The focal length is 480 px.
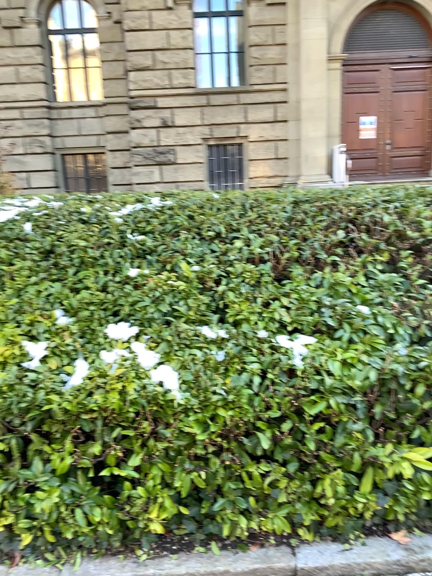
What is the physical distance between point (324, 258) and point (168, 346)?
1.04 metres

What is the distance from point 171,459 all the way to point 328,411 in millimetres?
707

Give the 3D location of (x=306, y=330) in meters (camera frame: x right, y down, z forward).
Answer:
(0.43, 0.23, 2.28)

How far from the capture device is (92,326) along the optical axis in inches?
90.7

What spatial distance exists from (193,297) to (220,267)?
0.30m

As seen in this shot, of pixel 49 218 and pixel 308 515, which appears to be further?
pixel 49 218

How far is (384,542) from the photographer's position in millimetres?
2084

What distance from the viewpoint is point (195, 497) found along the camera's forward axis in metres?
2.10

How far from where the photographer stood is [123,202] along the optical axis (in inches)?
133

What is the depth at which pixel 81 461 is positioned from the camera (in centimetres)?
204

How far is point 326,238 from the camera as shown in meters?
2.77

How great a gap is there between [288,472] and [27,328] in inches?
54.1

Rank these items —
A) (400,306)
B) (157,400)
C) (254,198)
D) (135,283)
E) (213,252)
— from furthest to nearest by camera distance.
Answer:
(254,198)
(213,252)
(135,283)
(400,306)
(157,400)

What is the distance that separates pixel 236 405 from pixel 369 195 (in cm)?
192

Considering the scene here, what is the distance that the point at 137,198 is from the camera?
3.47m

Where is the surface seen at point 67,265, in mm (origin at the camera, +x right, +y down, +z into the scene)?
(-812, -89, 2621)

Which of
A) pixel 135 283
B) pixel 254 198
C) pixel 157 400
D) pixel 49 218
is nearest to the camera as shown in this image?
pixel 157 400

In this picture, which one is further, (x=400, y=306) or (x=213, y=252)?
(x=213, y=252)

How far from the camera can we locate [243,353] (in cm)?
216

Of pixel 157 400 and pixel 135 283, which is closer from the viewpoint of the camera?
pixel 157 400

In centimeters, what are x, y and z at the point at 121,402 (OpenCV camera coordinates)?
(-39, 51, 200)

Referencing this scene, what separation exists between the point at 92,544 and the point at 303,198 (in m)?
2.38

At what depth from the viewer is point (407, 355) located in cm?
215
